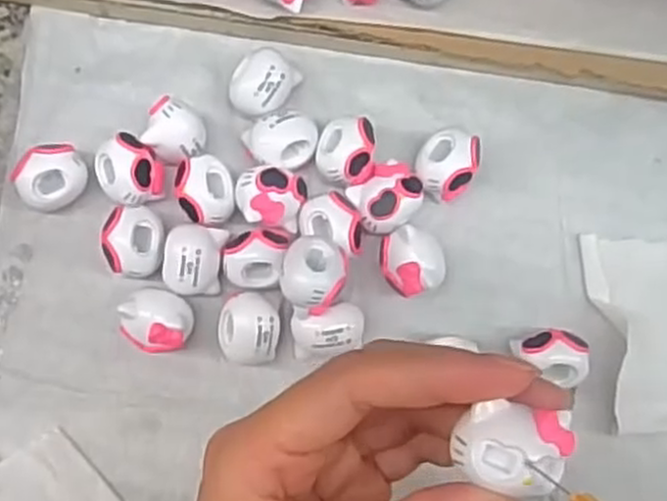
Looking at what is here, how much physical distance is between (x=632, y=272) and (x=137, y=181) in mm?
185

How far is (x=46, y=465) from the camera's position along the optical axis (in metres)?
0.26

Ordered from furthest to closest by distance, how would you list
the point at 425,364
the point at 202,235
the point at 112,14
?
the point at 112,14
the point at 202,235
the point at 425,364

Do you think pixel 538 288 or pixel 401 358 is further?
pixel 538 288

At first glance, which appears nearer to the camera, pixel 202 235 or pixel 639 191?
pixel 202 235

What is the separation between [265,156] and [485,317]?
10.1cm

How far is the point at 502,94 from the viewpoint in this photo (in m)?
0.30

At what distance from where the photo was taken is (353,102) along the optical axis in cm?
30.0

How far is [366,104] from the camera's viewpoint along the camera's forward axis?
0.30 meters

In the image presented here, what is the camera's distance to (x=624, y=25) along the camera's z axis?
0.29 meters

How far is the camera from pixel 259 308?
0.877 ft

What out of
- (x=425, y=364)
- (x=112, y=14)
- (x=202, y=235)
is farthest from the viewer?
(x=112, y=14)

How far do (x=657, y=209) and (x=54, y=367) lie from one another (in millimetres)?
234

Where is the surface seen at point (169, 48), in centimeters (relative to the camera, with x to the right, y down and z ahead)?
(-6.3, -7.8, 29.8)

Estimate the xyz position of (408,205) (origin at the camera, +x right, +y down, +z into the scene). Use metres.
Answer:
(0.027, -0.016, 0.274)

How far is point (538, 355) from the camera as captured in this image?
10.70 inches

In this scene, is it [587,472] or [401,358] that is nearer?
[401,358]

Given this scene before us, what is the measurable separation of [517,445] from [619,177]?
16.7 centimetres

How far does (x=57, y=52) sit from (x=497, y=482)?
0.751 ft

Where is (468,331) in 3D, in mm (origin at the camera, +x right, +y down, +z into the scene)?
(50, 30, 288)

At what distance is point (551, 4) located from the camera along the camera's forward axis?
11.60 inches

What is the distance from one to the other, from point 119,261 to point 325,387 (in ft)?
0.40

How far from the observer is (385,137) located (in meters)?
0.30
